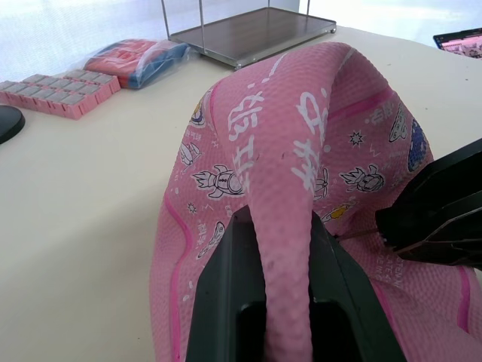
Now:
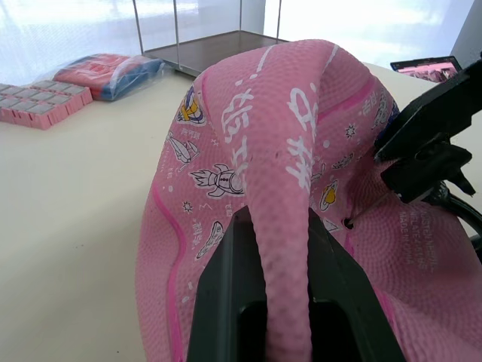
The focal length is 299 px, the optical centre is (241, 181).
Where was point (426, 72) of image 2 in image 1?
[475, 45]
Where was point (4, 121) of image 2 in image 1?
[41, 111]
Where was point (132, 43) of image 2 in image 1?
[161, 25]
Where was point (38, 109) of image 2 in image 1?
[70, 100]
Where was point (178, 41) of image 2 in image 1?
[203, 24]
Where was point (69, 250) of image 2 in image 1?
[95, 238]
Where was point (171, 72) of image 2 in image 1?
[196, 56]
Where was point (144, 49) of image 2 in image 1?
[171, 33]
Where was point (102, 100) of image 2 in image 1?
[129, 88]
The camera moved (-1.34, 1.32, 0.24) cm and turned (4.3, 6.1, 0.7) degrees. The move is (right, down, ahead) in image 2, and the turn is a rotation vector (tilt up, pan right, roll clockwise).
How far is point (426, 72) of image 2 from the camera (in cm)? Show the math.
In image 1: (475, 45)
Lens distortion: small
Without the rotation = (475, 45) rotated by (-4.3, -6.1, -0.7) degrees = (420, 77)
Parallax in x = 420 - 426 = -6 px, too small to triangulate
Depth by eye: about 89.5 cm
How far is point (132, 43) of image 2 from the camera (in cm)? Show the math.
In image 1: (161, 25)
Lens distortion: small
Without the rotation = (161, 25) rotated by (-4.3, -6.1, -0.7) degrees = (128, 49)
Parallax in y = 49 - 43 = 6 px, too small to triangulate
Depth by eye: about 55.0 cm
